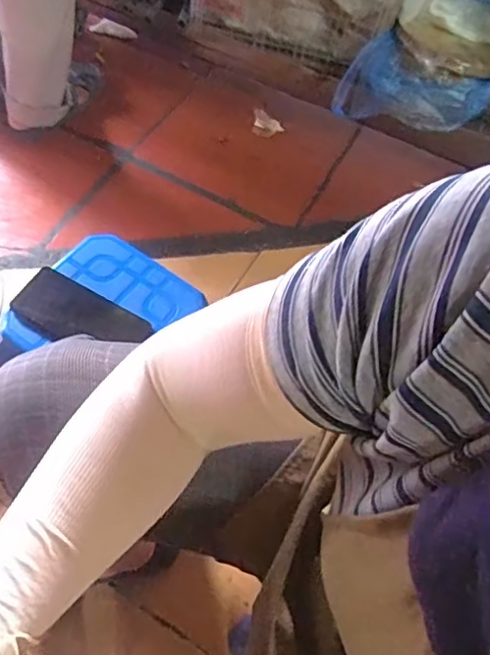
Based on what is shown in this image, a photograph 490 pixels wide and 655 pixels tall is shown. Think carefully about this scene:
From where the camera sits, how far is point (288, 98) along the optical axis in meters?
1.329

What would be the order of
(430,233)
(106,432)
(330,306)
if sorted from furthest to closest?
1. (106,432)
2. (330,306)
3. (430,233)

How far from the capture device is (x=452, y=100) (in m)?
1.120

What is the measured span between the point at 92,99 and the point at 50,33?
226mm

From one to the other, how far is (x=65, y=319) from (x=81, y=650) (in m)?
0.419

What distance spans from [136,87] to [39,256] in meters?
0.527

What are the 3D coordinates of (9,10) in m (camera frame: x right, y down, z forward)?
(-0.421, -0.564, 0.946)

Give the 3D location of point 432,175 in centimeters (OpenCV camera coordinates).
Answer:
(41.8, -35.2, 132.5)

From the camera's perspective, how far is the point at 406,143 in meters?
1.325

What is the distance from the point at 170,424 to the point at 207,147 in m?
0.991

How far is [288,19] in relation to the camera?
1.152 meters

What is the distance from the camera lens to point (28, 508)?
0.344m

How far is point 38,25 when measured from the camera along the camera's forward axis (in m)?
1.013

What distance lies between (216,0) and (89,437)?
108.1cm

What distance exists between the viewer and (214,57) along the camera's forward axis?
1.257 m

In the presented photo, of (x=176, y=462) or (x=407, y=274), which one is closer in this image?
(x=407, y=274)

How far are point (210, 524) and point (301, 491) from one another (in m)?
0.076

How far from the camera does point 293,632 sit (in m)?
0.448

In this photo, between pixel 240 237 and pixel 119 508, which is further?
pixel 240 237

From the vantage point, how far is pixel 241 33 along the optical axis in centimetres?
119.2

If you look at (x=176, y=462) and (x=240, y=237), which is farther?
(x=240, y=237)

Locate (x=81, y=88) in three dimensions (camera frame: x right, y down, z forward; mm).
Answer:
(-380, -555, 1258)

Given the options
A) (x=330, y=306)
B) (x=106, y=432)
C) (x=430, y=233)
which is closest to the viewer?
(x=430, y=233)
